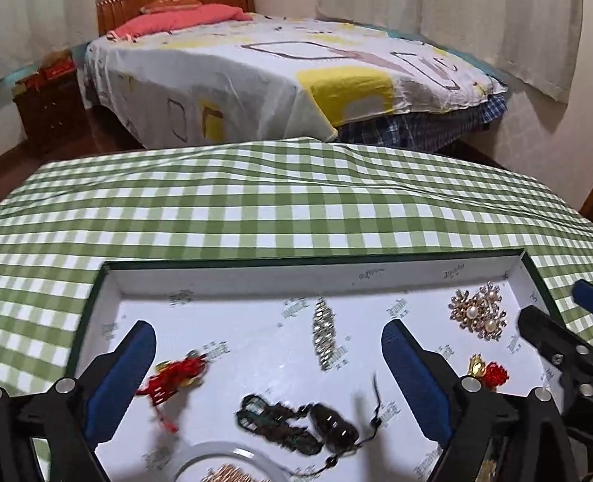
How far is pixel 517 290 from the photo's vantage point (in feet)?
0.665

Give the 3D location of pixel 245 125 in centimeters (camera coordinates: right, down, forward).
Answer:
(-8.3, -19.6, 46.1)

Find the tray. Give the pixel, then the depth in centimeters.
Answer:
(317, 268), 18.0 centimeters

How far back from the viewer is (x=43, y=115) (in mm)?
1163

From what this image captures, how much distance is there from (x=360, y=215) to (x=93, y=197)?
0.267m

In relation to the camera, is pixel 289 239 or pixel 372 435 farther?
pixel 289 239

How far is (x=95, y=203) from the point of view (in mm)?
241

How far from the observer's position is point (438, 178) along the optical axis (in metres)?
0.362

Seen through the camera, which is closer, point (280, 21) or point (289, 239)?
point (289, 239)

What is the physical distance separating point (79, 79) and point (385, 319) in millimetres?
2178

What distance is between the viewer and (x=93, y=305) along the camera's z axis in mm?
140

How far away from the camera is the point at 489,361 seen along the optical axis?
6.41 inches

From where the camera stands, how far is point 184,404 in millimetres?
136

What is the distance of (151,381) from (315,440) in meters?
0.094

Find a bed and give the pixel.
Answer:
(270, 77)

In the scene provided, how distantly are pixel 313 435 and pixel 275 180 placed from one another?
22.8 cm

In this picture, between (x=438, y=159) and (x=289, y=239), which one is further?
(x=438, y=159)

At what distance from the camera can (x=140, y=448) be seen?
113 mm

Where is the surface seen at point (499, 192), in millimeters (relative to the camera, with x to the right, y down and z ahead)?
(316, -75, 364)
